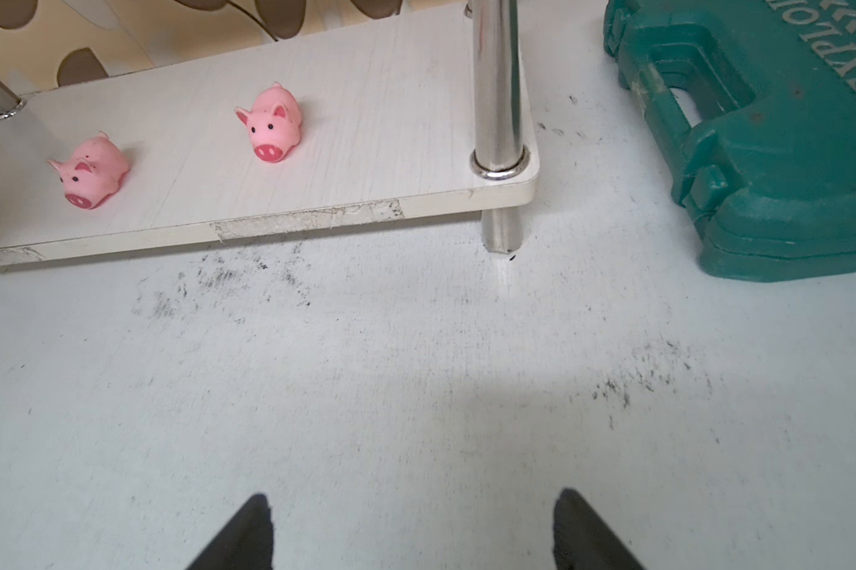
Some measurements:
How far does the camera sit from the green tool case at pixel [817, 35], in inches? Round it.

Somewhere near 9 in.

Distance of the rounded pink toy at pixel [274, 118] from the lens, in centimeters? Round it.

26 cm from the camera.

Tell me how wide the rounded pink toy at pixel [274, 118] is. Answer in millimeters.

Close to 36 mm.

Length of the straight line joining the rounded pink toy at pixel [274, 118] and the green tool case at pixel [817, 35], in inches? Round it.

approx 13 in

